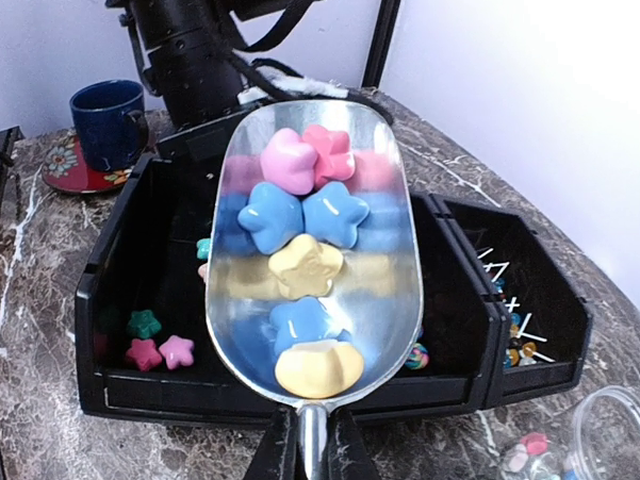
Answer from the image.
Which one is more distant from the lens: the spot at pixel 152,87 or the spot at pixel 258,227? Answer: spot at pixel 152,87
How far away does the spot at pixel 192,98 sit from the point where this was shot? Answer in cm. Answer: 20.7
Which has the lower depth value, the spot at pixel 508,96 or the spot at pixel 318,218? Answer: spot at pixel 318,218
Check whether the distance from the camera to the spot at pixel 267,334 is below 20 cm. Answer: Yes.
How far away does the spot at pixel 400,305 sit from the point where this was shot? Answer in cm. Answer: 10.5
